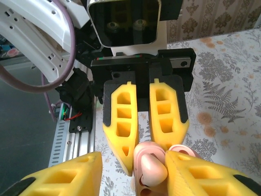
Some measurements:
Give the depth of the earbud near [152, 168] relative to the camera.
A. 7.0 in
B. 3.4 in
B. 3.4 in

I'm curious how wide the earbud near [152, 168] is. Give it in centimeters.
1.4 cm.

